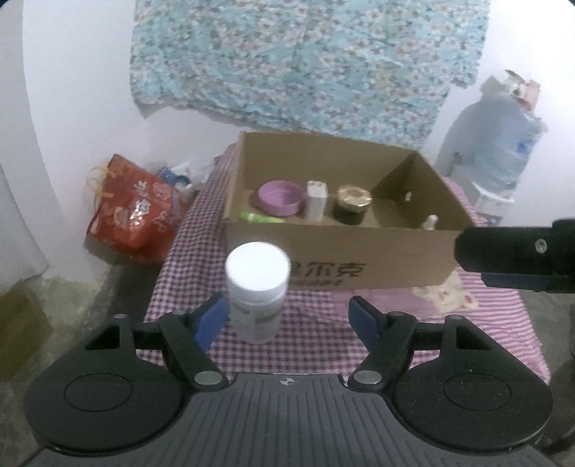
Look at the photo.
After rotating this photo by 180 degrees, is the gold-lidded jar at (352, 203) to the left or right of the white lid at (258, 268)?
Left

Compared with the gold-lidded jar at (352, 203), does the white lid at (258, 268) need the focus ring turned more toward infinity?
No

